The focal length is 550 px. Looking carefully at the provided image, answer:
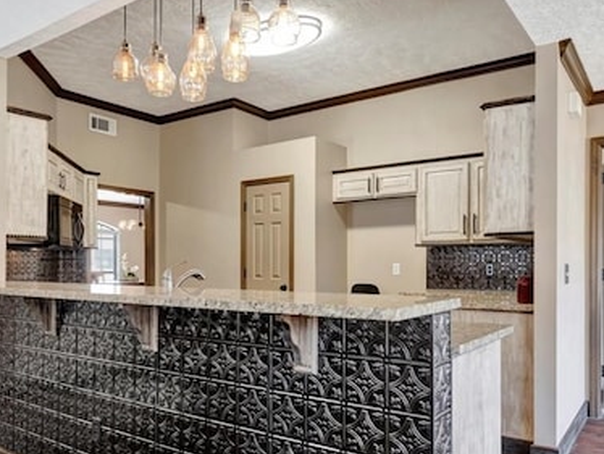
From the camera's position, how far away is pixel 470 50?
4.67 meters

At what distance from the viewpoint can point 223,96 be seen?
5974 millimetres

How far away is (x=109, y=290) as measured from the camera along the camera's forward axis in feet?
8.23

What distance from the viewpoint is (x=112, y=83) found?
555cm

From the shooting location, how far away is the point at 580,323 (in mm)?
3943

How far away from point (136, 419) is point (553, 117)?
9.41 ft

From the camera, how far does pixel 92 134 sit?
6.03 meters

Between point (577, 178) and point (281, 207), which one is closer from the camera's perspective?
point (577, 178)

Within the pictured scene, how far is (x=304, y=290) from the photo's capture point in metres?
5.33

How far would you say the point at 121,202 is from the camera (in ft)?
38.1

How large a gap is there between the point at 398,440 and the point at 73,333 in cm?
183

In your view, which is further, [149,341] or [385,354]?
[149,341]

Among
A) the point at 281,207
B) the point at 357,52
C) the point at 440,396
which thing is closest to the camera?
the point at 440,396

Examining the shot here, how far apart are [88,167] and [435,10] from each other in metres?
3.88

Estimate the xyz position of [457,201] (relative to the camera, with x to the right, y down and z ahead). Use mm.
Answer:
(1316, -210, 4650)

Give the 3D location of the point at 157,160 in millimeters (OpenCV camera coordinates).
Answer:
(-1745, -786, 6717)

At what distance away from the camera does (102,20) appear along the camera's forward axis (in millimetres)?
4132

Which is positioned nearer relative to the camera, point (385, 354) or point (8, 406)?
point (385, 354)

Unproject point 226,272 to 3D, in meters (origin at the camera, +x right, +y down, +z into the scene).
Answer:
(-0.82, 0.51, 6.02)

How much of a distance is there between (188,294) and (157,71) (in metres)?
1.99

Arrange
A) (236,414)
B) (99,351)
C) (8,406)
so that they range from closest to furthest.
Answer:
(236,414)
(99,351)
(8,406)

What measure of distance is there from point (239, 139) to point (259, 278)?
1566 millimetres

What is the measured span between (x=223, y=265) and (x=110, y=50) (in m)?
2.43
